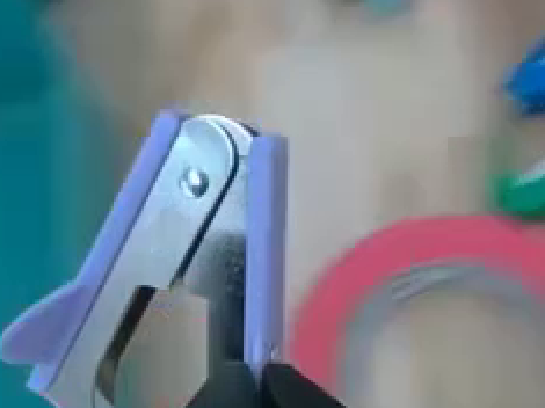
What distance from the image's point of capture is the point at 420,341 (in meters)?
0.290

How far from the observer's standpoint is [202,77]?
36.6cm

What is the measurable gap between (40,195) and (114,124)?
0.169 ft

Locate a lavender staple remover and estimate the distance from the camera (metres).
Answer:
[177, 237], 0.118 metres

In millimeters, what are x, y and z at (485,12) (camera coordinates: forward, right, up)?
(334, 88, 80)

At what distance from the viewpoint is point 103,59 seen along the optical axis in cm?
38.8

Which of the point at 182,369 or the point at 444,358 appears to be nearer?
the point at 444,358

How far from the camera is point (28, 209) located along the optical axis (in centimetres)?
36.5

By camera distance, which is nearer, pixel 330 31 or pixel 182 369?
pixel 182 369

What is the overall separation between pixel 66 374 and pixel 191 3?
291 mm

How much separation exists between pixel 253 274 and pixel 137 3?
0.310 m

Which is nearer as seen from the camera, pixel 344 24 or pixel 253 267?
pixel 253 267

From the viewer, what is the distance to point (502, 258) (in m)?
0.270

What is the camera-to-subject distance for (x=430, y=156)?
12.51 inches

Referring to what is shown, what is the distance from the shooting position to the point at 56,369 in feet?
0.406

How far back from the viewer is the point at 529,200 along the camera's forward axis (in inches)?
11.18

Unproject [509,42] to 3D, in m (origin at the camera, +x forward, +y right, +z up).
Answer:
(0.326, 0.096, 0.065)

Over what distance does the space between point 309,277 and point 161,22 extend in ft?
0.523
